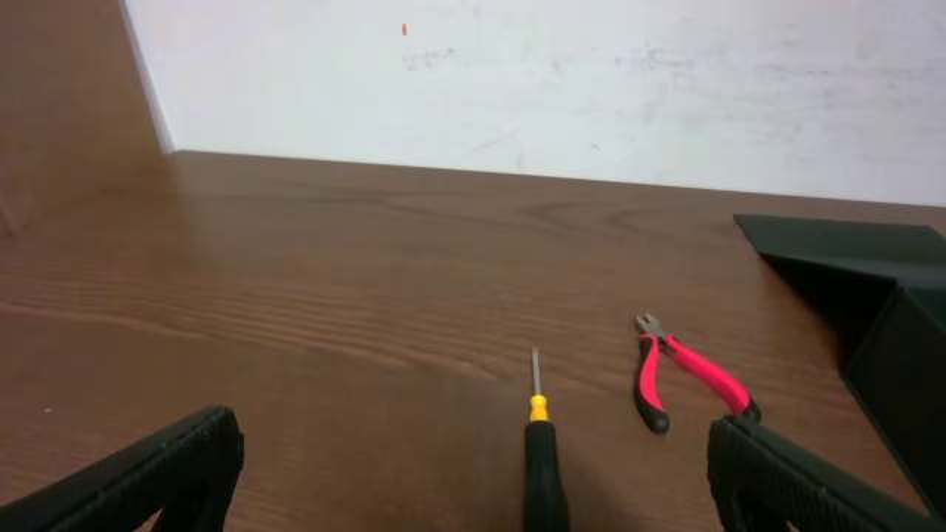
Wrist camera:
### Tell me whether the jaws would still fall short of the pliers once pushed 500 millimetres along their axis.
no

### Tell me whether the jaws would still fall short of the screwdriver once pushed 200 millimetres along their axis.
no

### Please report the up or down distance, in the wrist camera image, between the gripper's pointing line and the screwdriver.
down 144 millimetres

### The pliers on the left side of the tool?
no

